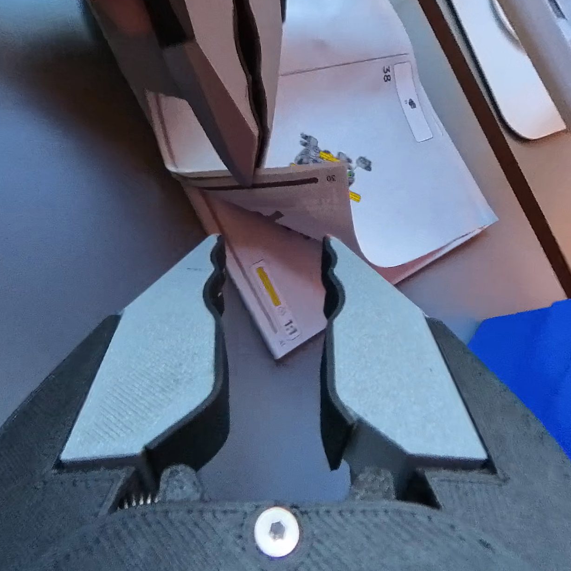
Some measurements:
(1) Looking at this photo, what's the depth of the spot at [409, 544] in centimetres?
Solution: The spot at [409, 544] appears at a camera distance of 5.0 cm.
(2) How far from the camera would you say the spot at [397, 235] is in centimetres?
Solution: The distance from the camera to the spot at [397, 235] is 24.4 cm.
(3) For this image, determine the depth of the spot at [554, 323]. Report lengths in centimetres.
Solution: The scene depth at the spot at [554, 323] is 20.6 cm.
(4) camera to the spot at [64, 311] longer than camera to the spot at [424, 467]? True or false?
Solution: True
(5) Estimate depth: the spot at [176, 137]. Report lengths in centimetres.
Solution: The distance between the lens and the spot at [176, 137] is 19.8 cm.
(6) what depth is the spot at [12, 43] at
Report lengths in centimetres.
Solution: The spot at [12, 43] sits 17.9 cm from the camera.
